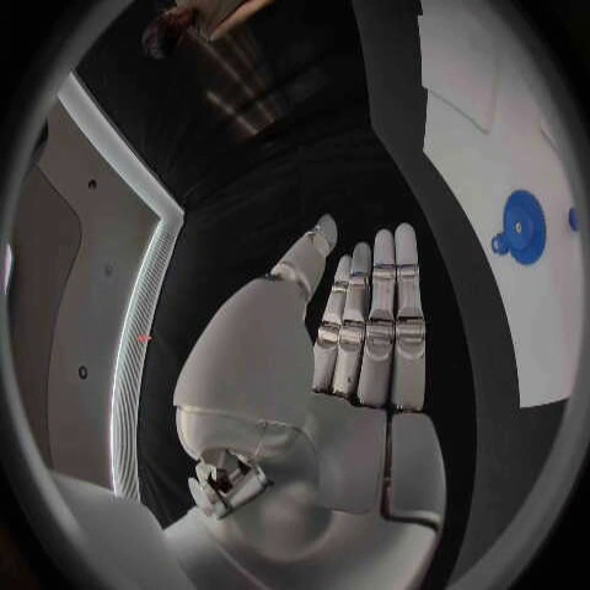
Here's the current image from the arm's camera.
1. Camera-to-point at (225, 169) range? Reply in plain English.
Close to 45.1 inches.
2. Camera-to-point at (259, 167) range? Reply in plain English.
Close to 43.9 inches.
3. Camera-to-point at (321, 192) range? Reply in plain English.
Close to 32.8 inches.
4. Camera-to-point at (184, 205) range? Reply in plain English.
Close to 55.0 inches.
